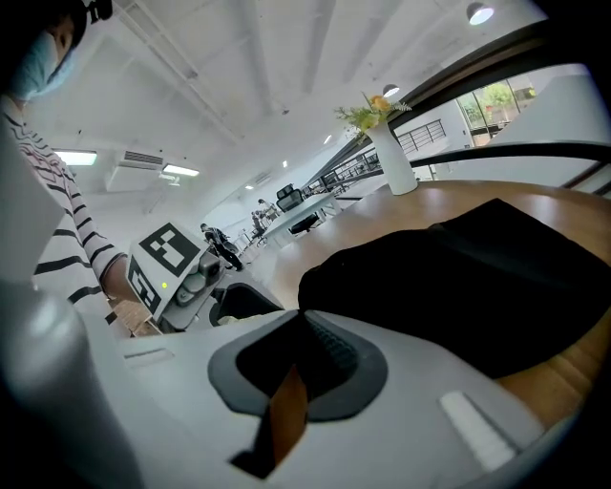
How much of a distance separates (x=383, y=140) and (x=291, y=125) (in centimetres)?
455.8

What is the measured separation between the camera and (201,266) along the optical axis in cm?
14.6

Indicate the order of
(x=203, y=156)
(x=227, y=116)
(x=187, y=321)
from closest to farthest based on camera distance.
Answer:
(x=187, y=321) < (x=227, y=116) < (x=203, y=156)

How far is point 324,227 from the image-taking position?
0.613m

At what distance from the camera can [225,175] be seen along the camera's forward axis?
4078 millimetres

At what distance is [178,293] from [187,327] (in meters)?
0.036

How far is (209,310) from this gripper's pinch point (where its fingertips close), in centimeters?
10.5

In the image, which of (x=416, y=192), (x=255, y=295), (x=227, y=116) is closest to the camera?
(x=255, y=295)

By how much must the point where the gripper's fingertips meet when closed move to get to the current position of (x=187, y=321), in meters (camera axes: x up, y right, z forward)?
(-0.030, -0.110, 0.007)

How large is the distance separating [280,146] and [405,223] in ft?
15.430

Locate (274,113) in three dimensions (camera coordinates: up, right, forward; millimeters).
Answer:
(3677, -801, 3369)

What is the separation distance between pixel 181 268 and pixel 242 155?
488.7 cm

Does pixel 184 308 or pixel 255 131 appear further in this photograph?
pixel 255 131

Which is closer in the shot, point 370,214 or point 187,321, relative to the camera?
point 187,321

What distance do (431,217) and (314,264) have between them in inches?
11.84

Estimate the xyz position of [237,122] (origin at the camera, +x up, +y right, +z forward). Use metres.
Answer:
(3.213, -1.777, 3.128)

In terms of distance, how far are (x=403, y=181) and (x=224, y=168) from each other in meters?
4.951

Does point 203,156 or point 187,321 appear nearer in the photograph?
point 187,321

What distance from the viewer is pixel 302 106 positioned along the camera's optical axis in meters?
3.381

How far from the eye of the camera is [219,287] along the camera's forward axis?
0.169 meters

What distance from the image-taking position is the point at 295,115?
11.527ft

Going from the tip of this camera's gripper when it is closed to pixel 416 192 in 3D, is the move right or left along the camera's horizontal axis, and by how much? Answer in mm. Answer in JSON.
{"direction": "right", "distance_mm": 365}

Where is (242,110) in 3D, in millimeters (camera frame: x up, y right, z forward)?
(3334, -1544, 2817)

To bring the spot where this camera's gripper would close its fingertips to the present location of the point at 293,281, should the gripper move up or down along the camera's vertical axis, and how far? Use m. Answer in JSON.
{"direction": "down", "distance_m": 0.056}

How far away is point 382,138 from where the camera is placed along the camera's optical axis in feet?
1.230

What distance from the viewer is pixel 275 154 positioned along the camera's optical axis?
13.259 ft

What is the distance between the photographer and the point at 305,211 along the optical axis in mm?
1479
